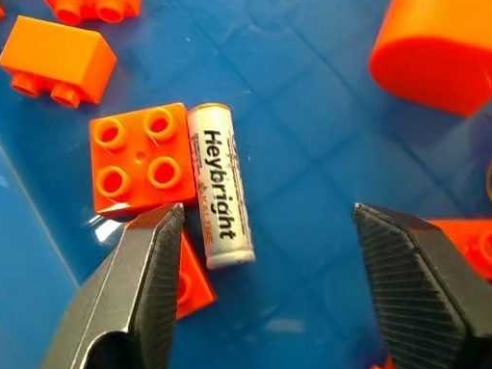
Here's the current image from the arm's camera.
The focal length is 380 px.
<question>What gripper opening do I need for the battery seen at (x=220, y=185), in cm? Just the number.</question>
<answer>1.4</answer>
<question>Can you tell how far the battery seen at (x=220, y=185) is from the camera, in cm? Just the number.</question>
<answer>12.2</answer>
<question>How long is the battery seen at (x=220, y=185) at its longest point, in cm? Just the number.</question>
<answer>5.5</answer>
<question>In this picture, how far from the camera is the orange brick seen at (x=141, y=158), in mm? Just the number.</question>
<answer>124</answer>
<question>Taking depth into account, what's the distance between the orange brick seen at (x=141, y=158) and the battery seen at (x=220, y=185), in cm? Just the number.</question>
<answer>2.7</answer>
